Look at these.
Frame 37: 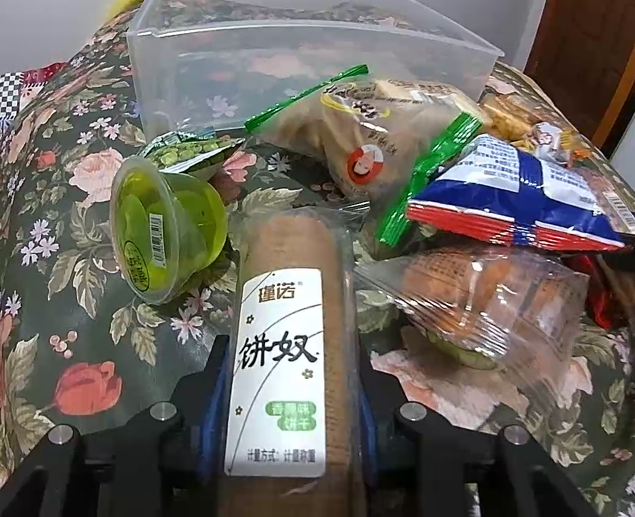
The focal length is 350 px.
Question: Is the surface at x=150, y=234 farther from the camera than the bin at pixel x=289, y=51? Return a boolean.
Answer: False

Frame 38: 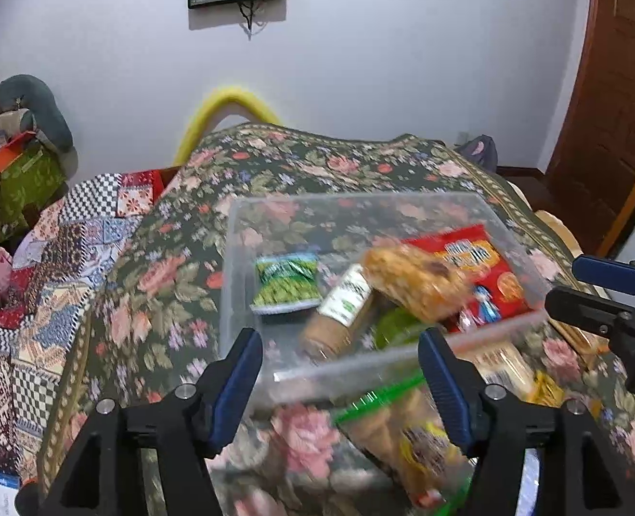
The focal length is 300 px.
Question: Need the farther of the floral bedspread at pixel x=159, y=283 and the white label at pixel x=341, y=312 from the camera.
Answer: The floral bedspread.

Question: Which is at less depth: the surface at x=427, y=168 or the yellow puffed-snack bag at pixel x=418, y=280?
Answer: The yellow puffed-snack bag at pixel x=418, y=280.

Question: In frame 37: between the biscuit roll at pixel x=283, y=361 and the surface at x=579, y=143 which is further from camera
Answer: The surface at x=579, y=143.

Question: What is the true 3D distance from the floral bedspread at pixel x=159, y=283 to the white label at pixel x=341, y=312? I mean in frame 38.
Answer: About 196 mm.

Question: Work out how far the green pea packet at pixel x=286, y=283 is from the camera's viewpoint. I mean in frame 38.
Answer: About 246 mm.

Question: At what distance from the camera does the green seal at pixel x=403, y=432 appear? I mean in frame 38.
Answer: About 142 mm.

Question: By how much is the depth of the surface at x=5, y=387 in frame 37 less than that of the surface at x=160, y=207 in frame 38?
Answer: 327 mm.

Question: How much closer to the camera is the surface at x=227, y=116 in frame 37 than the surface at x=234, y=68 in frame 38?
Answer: 864 mm.

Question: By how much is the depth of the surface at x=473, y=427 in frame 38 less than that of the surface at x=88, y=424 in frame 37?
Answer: 37 mm.

